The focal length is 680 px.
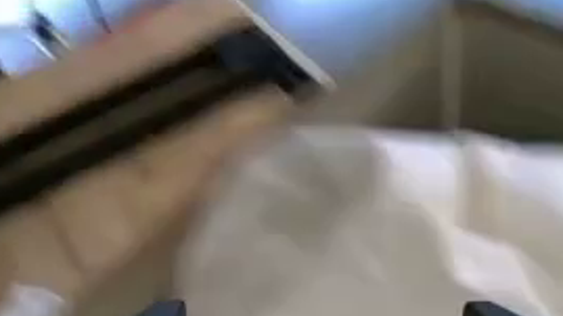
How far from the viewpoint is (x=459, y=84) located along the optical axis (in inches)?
13.69

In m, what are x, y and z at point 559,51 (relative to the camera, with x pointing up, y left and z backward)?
(0.045, -0.119, -0.299)

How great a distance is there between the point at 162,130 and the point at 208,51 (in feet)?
0.34

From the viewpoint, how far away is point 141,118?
0.61 metres

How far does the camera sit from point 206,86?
24.79 inches

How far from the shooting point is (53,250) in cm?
52.4

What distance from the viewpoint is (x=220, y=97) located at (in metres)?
0.62

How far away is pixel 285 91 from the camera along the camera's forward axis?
24.67 inches

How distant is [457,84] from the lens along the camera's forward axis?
13.67 inches

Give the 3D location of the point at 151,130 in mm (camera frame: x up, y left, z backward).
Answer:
(23, 116, -603)

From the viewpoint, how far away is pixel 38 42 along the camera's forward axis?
6.943 ft

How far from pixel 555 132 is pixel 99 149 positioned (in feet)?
1.28

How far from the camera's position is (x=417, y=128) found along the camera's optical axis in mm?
344

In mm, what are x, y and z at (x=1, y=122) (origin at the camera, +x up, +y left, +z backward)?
(33, 264, -630)
